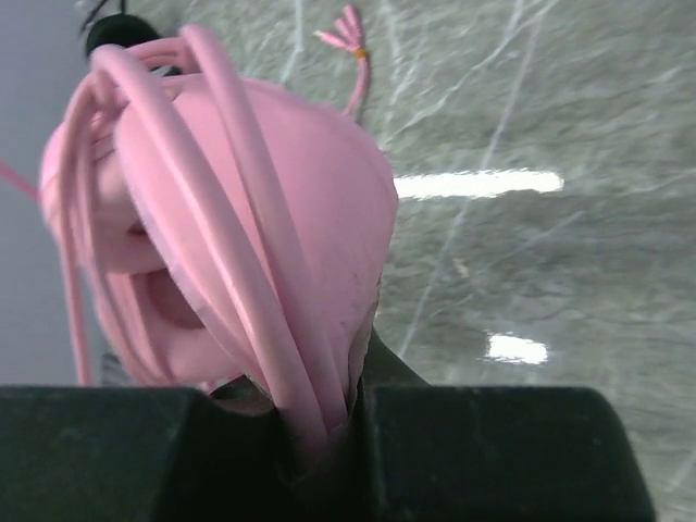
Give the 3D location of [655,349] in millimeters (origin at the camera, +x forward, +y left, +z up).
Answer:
(288, -204, -62)

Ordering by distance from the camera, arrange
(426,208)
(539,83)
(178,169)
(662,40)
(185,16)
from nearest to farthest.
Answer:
(178,169), (662,40), (539,83), (426,208), (185,16)

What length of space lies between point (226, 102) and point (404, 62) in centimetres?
36.3

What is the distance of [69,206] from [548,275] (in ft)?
1.01

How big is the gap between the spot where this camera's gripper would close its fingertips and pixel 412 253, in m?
0.25

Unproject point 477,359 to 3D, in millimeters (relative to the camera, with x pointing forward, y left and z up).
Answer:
(363, -104, -86)

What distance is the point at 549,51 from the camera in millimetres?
317

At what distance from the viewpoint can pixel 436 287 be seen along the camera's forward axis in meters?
0.38

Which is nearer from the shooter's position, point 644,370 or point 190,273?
point 190,273

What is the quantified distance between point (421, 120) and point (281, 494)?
0.37 m

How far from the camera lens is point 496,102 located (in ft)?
1.13

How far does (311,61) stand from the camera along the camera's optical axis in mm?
456

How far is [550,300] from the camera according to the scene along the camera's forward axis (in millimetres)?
326

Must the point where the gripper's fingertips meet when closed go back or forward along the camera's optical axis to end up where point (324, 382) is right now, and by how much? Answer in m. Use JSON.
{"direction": "back", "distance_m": 0.081}

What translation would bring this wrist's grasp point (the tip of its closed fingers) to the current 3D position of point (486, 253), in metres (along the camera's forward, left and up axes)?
(0.205, -0.114, 0.022)

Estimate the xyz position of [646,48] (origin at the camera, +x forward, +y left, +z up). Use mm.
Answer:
(283, -194, 141)

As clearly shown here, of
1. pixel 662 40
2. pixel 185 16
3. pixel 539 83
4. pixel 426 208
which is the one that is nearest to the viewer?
pixel 662 40

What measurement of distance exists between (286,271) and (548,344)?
0.31m

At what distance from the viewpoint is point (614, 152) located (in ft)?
0.97

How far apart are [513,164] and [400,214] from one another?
0.11m

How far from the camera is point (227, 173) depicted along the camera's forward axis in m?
0.07

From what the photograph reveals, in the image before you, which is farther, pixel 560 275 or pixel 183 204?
pixel 560 275

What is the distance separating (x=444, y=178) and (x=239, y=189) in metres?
0.33

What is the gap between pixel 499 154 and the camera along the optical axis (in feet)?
1.13

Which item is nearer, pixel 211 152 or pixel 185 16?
pixel 211 152

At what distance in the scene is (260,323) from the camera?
62 mm

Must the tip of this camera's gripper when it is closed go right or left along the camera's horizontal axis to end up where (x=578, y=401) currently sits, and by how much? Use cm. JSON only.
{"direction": "right", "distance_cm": 2.3}
